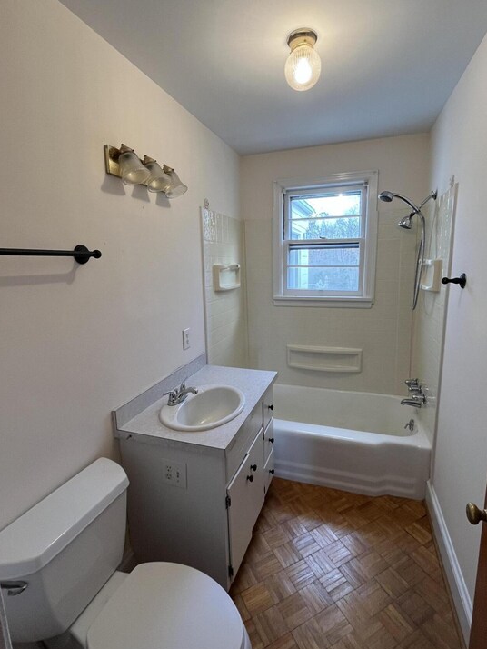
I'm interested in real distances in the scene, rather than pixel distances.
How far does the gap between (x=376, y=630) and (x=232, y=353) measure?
183 centimetres

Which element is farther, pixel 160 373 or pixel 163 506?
pixel 160 373

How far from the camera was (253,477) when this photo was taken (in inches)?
64.4

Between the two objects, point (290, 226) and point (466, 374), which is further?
point (290, 226)

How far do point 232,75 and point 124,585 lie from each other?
7.12ft

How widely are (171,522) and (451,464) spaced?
1.37 m

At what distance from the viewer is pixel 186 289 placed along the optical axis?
6.38ft

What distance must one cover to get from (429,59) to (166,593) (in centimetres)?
240

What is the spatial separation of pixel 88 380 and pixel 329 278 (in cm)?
209

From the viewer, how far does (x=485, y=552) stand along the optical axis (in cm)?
79

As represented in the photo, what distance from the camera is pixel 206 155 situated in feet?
6.90

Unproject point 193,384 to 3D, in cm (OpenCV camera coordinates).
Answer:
(-30, 35, 191)

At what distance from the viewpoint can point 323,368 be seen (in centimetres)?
281

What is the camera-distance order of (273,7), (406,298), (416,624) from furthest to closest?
(406,298) > (416,624) > (273,7)

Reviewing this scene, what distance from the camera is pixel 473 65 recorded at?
4.36ft

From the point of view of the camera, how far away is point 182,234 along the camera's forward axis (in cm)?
186

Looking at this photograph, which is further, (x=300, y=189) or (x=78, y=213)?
(x=300, y=189)

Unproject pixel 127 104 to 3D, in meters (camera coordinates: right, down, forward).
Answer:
(-0.52, -0.99, 1.40)

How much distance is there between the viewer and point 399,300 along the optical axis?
2.49 meters

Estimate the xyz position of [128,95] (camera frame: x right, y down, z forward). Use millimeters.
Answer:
(-515, -1033, 1403)

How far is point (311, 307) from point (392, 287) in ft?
2.23

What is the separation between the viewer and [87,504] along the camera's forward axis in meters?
1.09

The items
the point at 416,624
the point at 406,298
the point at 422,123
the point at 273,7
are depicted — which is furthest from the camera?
the point at 406,298
